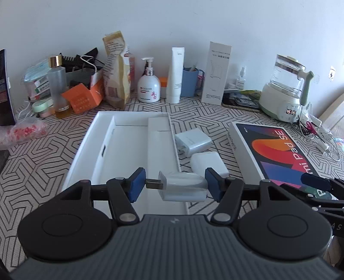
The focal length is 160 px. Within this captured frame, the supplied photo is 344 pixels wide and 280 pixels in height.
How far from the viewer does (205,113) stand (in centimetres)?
48.5

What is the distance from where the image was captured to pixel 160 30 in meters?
0.50

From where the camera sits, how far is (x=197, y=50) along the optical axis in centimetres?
54.8

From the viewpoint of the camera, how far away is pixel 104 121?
1.101 ft

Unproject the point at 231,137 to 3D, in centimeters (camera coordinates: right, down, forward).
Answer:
(13.3, 1.1, 35.5)

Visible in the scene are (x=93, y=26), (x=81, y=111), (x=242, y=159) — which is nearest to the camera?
(x=242, y=159)

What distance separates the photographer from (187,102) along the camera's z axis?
0.55 metres

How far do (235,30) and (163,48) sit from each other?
29.8 centimetres

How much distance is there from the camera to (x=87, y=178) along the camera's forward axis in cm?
20.6

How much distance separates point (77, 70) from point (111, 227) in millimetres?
558

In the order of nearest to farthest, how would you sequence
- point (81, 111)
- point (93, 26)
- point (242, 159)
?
point (242, 159) < point (81, 111) < point (93, 26)

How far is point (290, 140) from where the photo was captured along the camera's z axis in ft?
1.08

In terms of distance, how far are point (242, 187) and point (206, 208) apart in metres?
0.16

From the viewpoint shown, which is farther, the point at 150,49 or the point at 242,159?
the point at 150,49

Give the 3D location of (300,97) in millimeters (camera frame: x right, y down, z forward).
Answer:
(424, -121, 405)

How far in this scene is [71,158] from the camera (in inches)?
10.71

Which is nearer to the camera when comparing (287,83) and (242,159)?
(242,159)

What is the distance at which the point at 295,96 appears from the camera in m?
0.44

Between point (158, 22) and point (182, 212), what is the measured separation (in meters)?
0.58

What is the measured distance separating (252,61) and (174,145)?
21.70 inches

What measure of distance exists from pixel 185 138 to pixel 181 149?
2.7 cm

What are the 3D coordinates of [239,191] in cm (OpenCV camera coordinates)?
(3.7, 3.3, 8.3)

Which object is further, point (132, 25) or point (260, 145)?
point (132, 25)
